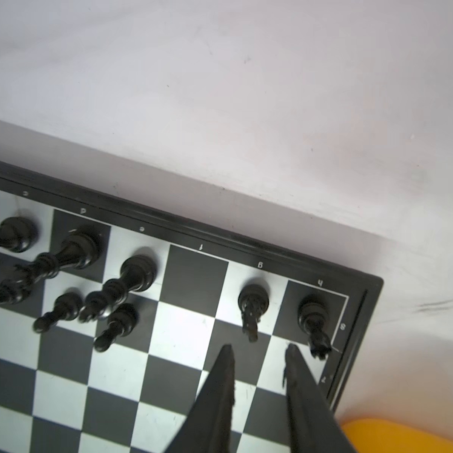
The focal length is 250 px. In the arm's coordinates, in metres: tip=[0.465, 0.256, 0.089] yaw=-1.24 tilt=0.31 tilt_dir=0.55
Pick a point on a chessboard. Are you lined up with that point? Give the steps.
Chessboard: pixel (6, 387)
Going straight down, the gripper lands at: (260, 299)
Offset right in the image ≈ -0.175 m
Offset up in the image ≈ -0.074 m
Image right, in the arm's axes = (cos(yaw), sin(yaw)) = (cos(-1.24), sin(-1.24)) = (0.325, -0.946)
Image up, in the arm's axes = (-sin(yaw), cos(yaw)) = (0.946, 0.325)
Move = offset right × image right + offset up × image up = -0.175 × (0.325, -0.946) + (-0.074) × (0.946, 0.325) = (-0.127, 0.141) m
Target = tip + move = (0.465, 0.256) + (-0.127, 0.141) = (0.338, 0.397) m
Length of the move = √((-0.127)² + 0.141²) = 0.190 m
Lined up (within 0.02 m)? 0.190 ≥ 0.02, so no
